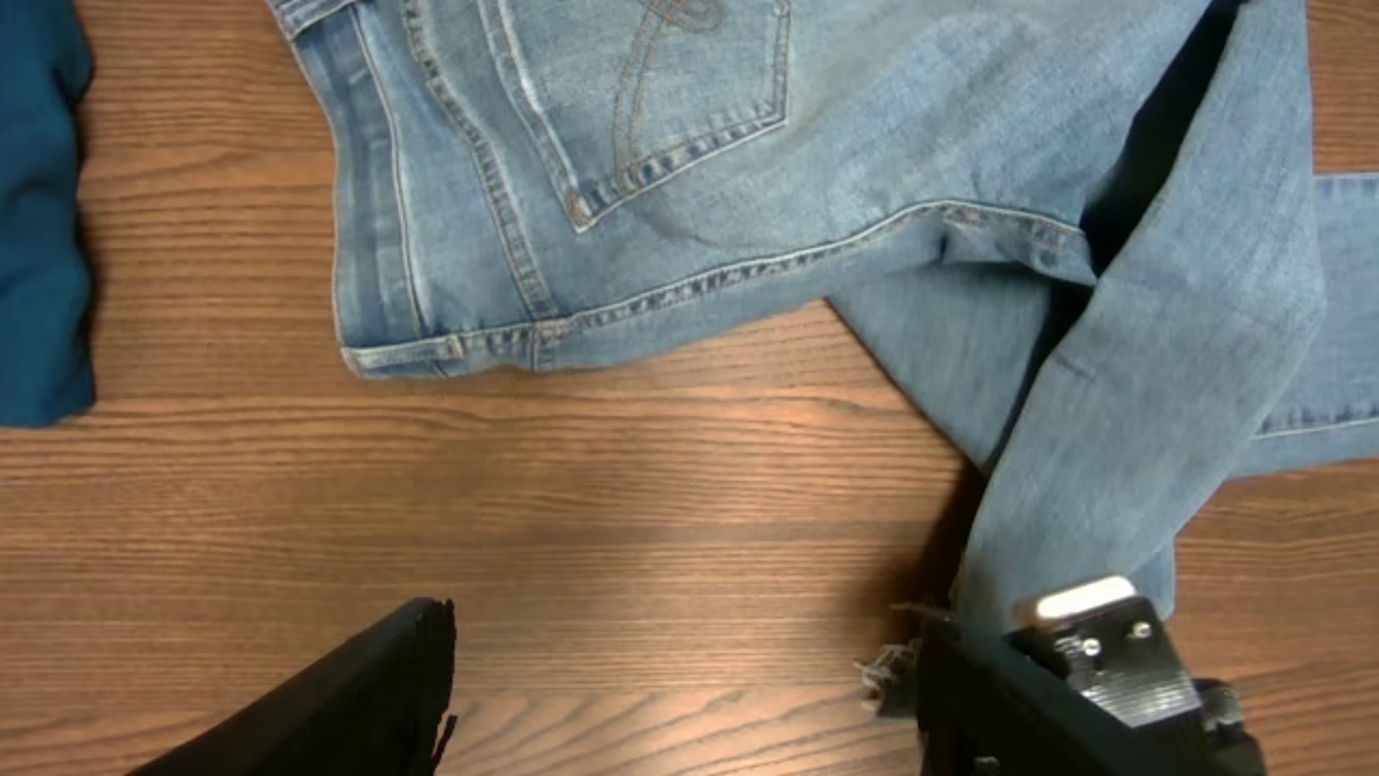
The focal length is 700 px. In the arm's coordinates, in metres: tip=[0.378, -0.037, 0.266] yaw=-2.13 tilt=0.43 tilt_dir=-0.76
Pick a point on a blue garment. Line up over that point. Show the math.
Blue garment: at (46, 57)
Where the gripper would land: (644, 433)
Offset right in the picture: about -0.272 m
Offset up in the picture: about 0.173 m
Picture right, in the arm's axes = (cos(yaw), sin(yaw)) = (cos(-2.13), sin(-2.13)) = (-0.531, -0.848)
Picture up, in the arm's axes = (-sin(yaw), cos(yaw)) = (0.848, -0.531)
Move = offset right * picture right + offset up * picture up = -0.272 * (-0.531, -0.848) + 0.173 * (0.848, -0.531) = (0.291, 0.139) m
Target = tip + move = (0.378, -0.037) + (0.291, 0.139) = (0.669, 0.102) m
Distance to move = sqrt(0.291^2 + 0.139^2) = 0.322 m
Lined up before the move (within 0.02 m)? 0.322 >= 0.02, so no
